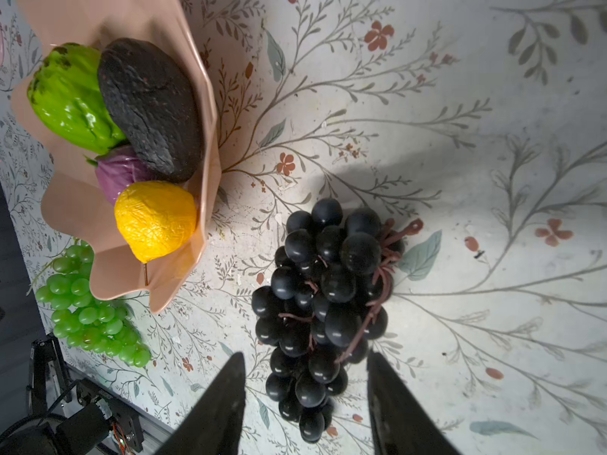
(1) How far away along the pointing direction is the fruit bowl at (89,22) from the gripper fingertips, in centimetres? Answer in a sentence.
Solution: Moving straight along its axis, the tool tip reaches the level of the fruit bowl at (89,22) after 18.4 cm.
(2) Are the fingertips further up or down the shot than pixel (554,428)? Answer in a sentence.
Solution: The fingertips are further up in the shot.
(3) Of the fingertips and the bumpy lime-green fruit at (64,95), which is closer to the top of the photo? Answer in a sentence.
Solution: The bumpy lime-green fruit at (64,95) is nearer the top of the photo than the fingertips.
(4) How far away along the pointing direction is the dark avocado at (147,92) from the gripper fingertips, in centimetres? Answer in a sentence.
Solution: Moving straight along its axis, the tool tip reaches the level of the dark avocado at (147,92) after 11.9 cm.
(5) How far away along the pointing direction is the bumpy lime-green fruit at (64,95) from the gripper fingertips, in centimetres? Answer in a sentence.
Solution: Moving straight along its axis, the tool tip reaches the level of the bumpy lime-green fruit at (64,95) after 13.1 cm.
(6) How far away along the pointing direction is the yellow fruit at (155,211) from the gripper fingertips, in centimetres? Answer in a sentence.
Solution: Moving straight along its axis, the tool tip reaches the level of the yellow fruit at (155,211) after 9.3 cm.
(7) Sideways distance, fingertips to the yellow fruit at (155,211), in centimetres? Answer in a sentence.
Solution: The horizontal offset in the image from the tool tip to the yellow fruit at (155,211) is 10.4 cm to the left.
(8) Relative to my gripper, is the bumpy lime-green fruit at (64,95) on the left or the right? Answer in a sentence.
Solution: Measured against the claw, the bumpy lime-green fruit at (64,95) lies left.
